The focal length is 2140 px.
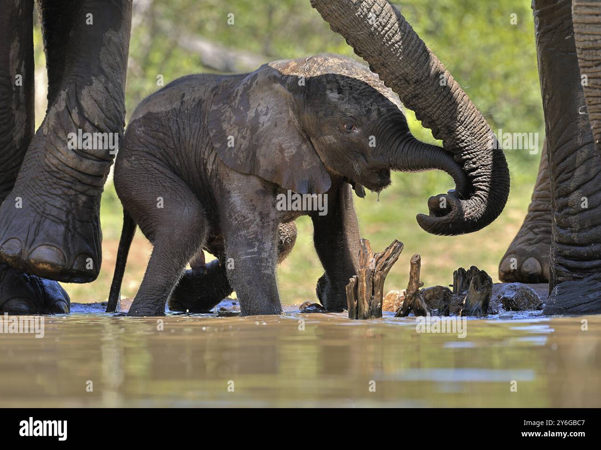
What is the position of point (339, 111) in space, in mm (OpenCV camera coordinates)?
(185, -535, 10078)

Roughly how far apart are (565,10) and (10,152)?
3130 mm

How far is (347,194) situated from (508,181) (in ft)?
6.20

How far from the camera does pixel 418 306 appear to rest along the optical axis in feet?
31.8

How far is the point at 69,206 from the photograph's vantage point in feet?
35.1

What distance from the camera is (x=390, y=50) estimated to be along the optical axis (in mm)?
9164

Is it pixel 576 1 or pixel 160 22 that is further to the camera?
pixel 160 22

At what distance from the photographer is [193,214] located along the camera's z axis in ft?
33.9

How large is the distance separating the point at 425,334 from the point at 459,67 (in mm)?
22781

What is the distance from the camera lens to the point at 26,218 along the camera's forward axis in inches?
413

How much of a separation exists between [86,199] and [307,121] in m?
1.35

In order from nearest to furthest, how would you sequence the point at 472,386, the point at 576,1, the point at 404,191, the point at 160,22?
the point at 472,386 < the point at 576,1 < the point at 404,191 < the point at 160,22

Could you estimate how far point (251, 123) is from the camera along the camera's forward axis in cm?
1035

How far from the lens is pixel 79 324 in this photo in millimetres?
8673

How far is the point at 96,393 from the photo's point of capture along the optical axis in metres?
4.81

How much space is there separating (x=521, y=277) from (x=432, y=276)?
7619mm

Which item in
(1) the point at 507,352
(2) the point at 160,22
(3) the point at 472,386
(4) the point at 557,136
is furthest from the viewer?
(2) the point at 160,22

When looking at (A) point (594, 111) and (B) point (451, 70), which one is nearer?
(A) point (594, 111)

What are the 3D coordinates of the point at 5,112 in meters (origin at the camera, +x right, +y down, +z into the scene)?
(-1.53, -0.58, 11.08)

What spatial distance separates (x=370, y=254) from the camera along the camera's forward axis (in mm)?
9375

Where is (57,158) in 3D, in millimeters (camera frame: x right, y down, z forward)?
(-1217, -332, 10712)

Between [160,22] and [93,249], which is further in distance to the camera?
[160,22]

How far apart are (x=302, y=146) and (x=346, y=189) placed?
3.20 ft
